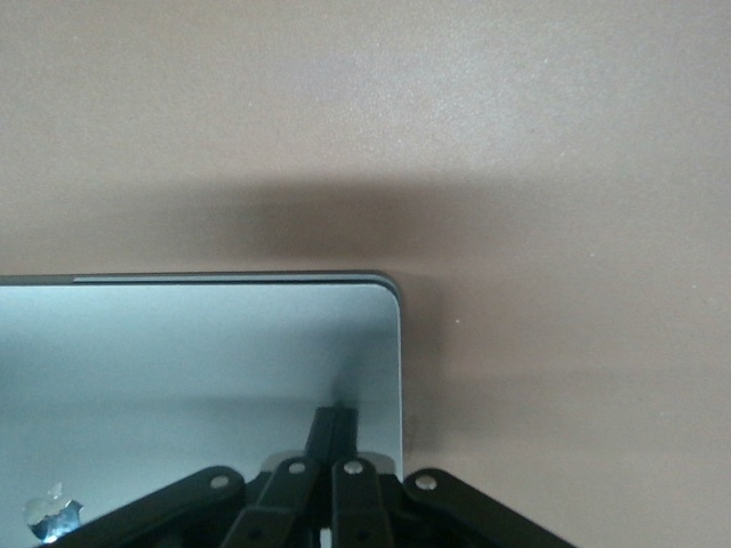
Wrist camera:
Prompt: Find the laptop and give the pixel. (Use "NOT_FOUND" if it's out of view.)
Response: (194,355)

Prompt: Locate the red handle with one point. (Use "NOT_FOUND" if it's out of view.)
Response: NOT_FOUND

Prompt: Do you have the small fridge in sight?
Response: No.

